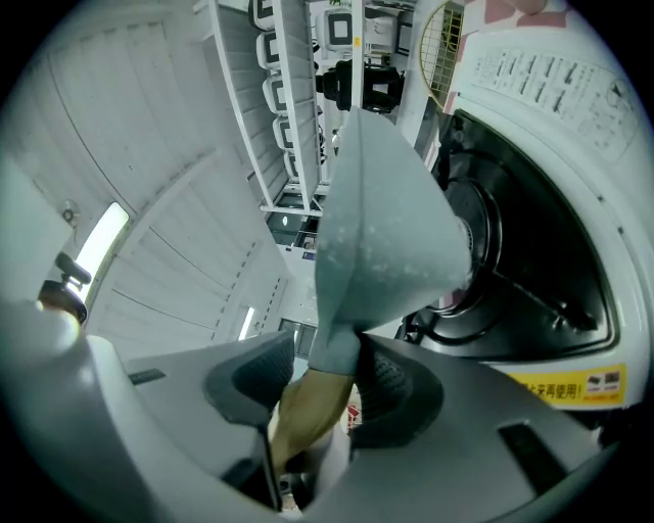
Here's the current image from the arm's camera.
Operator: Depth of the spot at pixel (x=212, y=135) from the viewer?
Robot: About 138.2 centimetres.
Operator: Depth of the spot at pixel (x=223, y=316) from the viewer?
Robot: About 235.7 centimetres.
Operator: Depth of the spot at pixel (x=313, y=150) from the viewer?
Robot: About 137.1 centimetres.
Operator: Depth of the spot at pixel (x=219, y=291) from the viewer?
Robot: About 223.3 centimetres.
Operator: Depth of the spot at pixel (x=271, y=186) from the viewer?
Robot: About 153.5 centimetres.
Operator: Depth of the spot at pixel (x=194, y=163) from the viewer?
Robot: About 130.3 centimetres.
